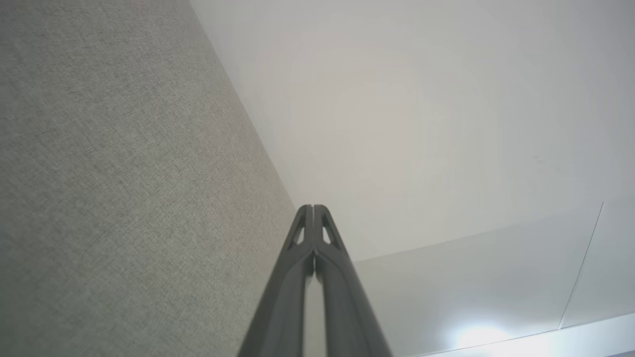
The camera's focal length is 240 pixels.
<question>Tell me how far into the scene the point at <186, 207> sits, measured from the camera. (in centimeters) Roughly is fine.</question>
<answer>Approx. 21 centimeters.</answer>
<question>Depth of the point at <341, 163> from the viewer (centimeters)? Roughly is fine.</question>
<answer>Approx. 65 centimeters.</answer>
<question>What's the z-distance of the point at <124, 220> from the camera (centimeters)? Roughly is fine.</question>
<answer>Approx. 16 centimeters.</answer>
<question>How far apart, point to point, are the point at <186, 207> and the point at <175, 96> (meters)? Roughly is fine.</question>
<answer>Approx. 0.12 meters.</answer>
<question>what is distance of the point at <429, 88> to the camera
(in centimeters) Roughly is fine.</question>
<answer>Approx. 54 centimeters.</answer>
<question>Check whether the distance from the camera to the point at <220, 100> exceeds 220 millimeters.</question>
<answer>Yes.</answer>
